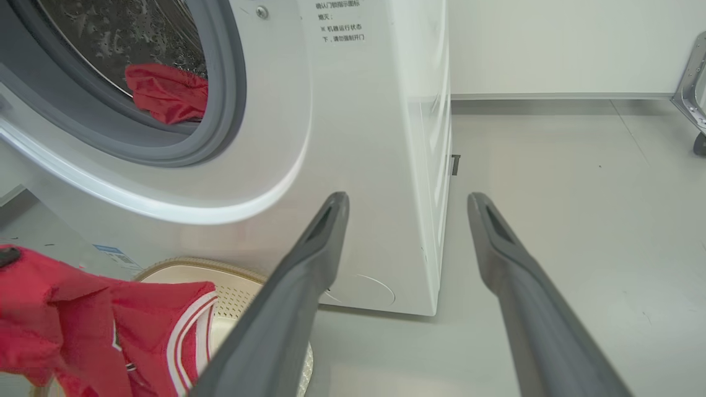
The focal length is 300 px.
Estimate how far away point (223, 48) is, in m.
0.234
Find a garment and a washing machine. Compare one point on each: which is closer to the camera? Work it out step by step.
Garment: at (169, 91), depth ≈ 37.4 cm
Washing machine: at (309, 29), depth ≈ 19.9 cm
Comparison: 19.9 < 37.4
Answer: washing machine
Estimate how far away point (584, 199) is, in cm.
61.6
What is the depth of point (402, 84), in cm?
21.9
